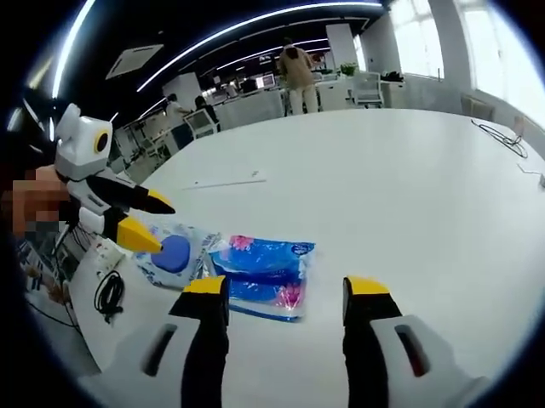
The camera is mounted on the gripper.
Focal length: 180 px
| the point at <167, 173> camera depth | 690mm |
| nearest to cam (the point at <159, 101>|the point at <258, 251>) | The point at <258, 251> |
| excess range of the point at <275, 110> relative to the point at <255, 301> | 818mm |
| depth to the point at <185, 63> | 3703mm |
